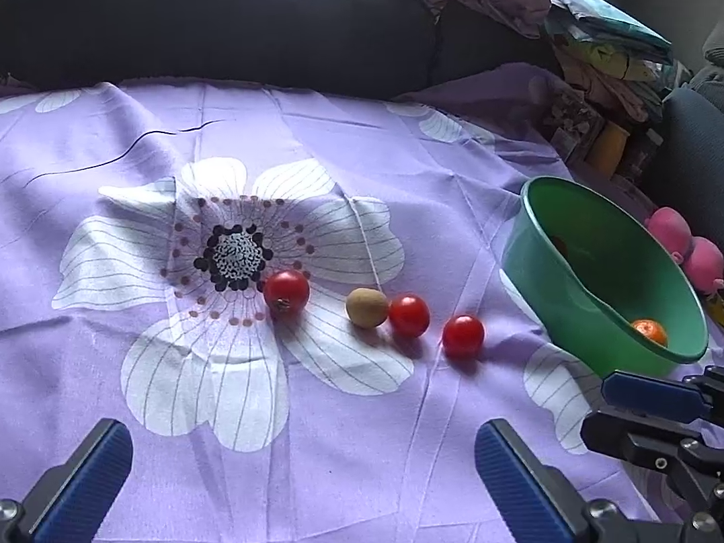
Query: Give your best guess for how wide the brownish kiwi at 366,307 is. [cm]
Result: about 2.7cm
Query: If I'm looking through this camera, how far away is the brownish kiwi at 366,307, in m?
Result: about 0.250m
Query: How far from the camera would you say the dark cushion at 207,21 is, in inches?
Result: about 18.7in
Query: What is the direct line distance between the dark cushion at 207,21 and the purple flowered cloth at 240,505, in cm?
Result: about 59.6cm
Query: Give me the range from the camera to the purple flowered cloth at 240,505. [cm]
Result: about 16.6cm
